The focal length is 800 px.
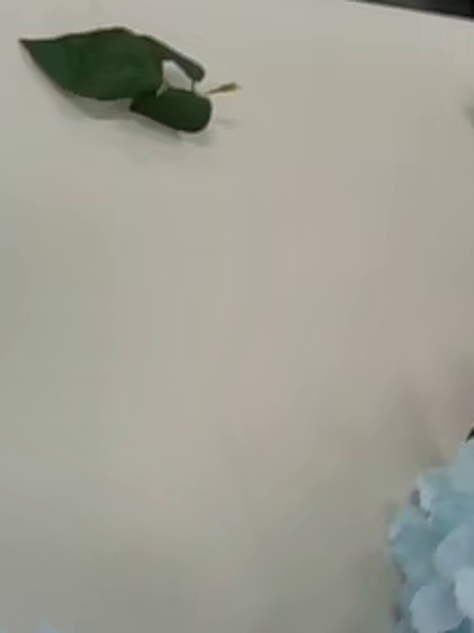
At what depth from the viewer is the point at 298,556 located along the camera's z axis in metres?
0.397

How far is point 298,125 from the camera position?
1.682 ft

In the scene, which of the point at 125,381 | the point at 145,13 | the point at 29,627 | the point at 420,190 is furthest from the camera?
the point at 420,190

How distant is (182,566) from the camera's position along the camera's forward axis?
1.200 ft

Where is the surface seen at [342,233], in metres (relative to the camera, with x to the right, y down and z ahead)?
(0.067, -0.053, 0.497)

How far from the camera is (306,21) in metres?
0.558

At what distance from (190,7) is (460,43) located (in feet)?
0.880

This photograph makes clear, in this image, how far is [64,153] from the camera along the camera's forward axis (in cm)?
41.6

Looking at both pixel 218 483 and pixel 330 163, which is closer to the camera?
pixel 218 483

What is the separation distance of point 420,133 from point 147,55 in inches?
9.20

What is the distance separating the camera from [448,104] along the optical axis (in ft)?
2.003

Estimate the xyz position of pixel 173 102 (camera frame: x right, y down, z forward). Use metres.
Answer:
(-0.035, -0.119, 0.446)

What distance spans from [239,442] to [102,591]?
98 mm

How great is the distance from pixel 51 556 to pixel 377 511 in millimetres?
178

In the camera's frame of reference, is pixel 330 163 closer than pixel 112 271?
No

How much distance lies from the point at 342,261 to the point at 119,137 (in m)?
0.152

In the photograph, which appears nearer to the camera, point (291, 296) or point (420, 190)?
point (291, 296)

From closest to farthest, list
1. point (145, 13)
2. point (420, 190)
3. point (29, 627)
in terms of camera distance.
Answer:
point (29, 627) < point (145, 13) < point (420, 190)

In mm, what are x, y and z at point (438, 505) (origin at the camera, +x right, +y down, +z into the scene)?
(105, 99, 412)

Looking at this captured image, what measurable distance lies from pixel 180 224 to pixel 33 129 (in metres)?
0.089

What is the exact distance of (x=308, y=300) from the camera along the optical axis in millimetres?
463

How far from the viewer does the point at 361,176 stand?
52.6 centimetres

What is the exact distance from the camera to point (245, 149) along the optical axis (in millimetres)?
482
